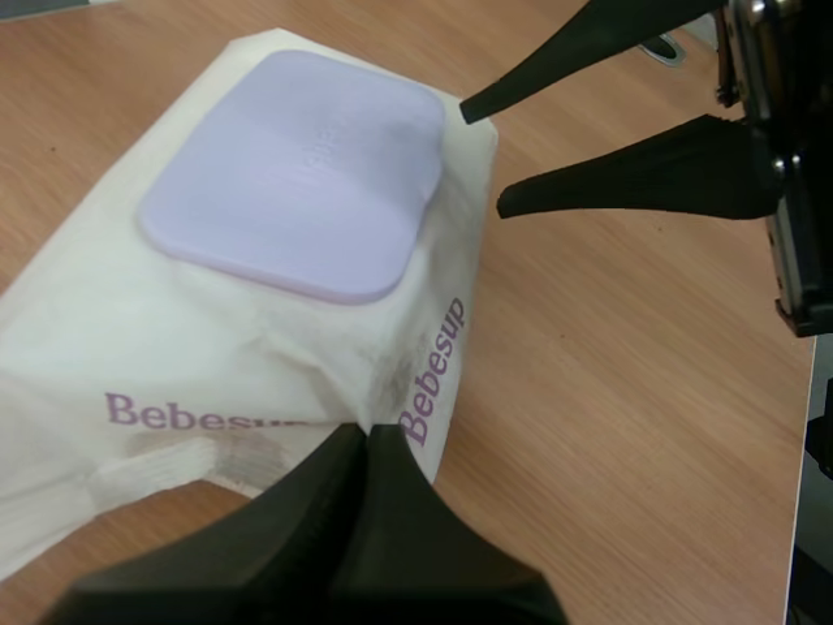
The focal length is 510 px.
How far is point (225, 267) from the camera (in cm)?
12.9
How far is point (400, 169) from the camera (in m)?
0.164
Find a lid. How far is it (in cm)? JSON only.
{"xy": [297, 173], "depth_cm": 14.9}
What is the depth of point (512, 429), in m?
0.218
